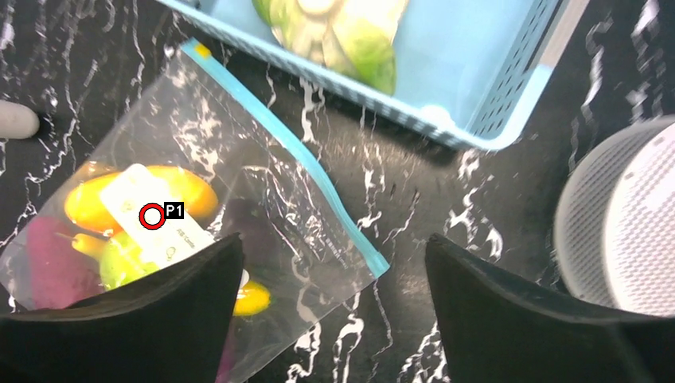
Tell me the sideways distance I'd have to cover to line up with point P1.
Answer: 13.3 centimetres to the left.
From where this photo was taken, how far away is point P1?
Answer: Roughly 25.1 centimetres.
